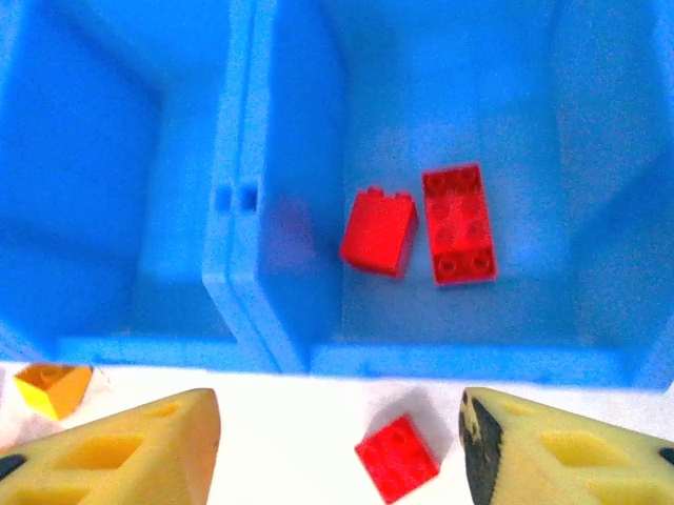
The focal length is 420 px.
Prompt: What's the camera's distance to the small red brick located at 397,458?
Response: 206 mm

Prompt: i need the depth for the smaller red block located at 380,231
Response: 220 mm

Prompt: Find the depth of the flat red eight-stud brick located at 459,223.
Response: 219 mm

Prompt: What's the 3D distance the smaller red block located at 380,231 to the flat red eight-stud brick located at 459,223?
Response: 42 mm

